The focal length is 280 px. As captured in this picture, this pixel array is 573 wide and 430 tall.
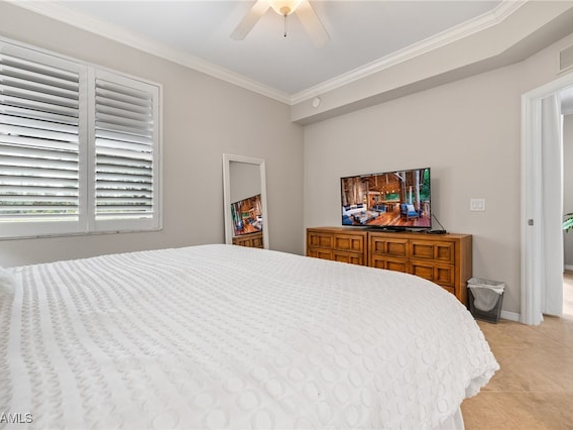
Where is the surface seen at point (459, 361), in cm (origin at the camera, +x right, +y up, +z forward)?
(58, -49, 95)

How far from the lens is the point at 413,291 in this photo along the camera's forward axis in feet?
3.56

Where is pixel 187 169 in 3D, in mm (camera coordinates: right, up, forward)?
(-1099, 507, 3119)

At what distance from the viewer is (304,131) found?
444 centimetres

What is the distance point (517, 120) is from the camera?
262 centimetres

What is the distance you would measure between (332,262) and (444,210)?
2.16 m

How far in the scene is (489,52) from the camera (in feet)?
8.15

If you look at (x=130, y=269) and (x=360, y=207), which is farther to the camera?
(x=360, y=207)

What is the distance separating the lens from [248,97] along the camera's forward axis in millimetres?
3670

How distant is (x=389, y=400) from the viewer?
649 mm

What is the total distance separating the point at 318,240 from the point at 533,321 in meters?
2.24

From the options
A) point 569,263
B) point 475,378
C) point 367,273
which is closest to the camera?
point 475,378

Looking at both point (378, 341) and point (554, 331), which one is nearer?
point (378, 341)

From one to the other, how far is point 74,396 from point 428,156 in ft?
11.4

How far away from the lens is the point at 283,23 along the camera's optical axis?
2.48 m

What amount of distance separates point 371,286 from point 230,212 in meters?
2.54

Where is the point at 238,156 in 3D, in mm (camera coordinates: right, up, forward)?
(-603, 729, 3549)

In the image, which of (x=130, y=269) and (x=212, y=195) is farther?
(x=212, y=195)

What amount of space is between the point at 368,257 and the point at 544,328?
1.60m

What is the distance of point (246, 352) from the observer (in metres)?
0.60

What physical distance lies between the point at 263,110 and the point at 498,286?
10.9ft

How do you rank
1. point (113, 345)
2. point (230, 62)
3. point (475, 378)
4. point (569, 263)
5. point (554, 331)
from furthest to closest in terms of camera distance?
point (569, 263), point (230, 62), point (554, 331), point (475, 378), point (113, 345)

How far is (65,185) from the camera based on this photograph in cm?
233
